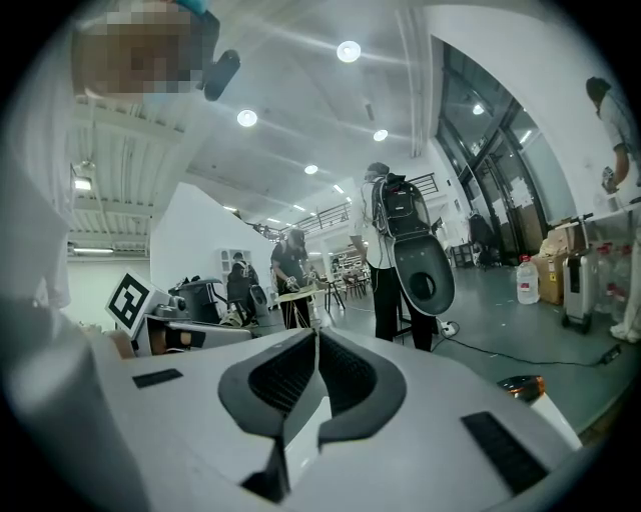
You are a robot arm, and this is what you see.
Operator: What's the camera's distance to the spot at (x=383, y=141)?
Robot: Roughly 4.167 meters.
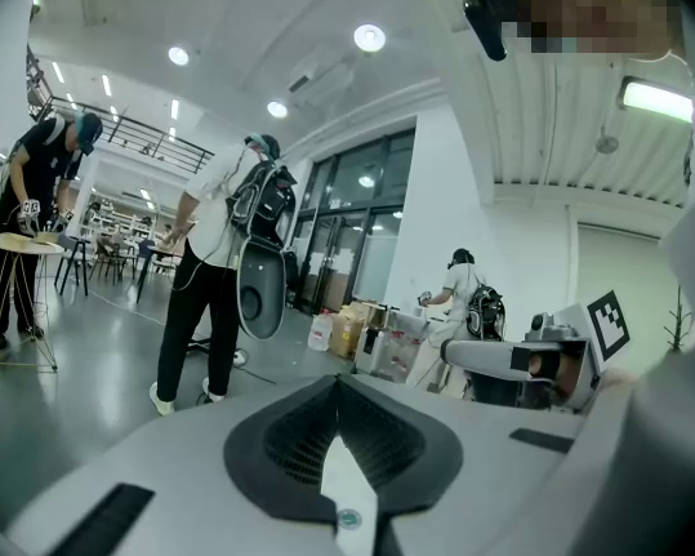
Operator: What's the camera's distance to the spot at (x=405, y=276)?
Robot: Roughly 2.828 meters.
